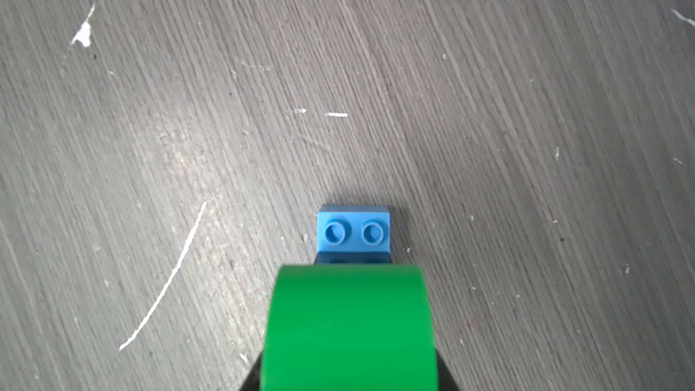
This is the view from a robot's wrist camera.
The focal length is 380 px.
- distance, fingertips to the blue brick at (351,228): 7.0 centimetres
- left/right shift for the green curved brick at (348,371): left: 0.2 centimetres
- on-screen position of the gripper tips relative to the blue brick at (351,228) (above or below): below
